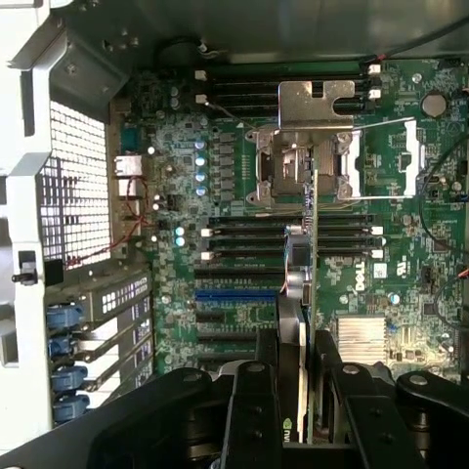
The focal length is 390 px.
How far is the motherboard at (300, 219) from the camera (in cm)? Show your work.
Real size ≈ 28.5 cm
Edge pixels: (146, 219), (464, 219)
Size in pixels = 464 - 146 = 318 px
Distance from the camera = focal length × real size / size in pixels = 390 × 28.5 / 318 = 35.0 cm
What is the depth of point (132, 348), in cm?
31.8
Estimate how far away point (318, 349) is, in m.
0.134
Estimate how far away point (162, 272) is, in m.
0.359
